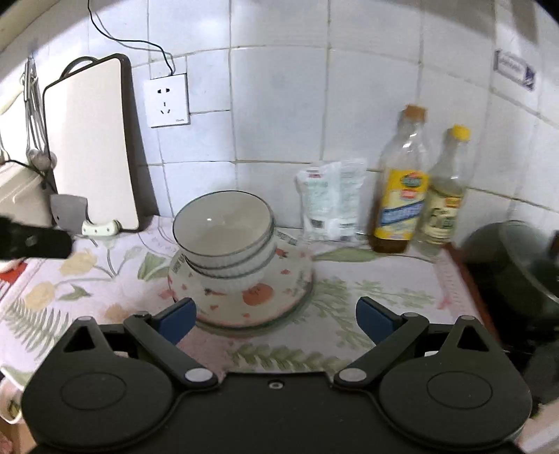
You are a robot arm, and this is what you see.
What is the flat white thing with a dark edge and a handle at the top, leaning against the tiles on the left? It looks like a cutting board.
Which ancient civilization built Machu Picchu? Machu Picchu was built by the Inca civilization.
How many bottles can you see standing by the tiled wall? There are two bottles standing by the wall.
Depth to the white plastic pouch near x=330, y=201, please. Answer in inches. 16.2
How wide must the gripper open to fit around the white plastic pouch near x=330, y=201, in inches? 3.9
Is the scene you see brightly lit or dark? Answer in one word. Bright.
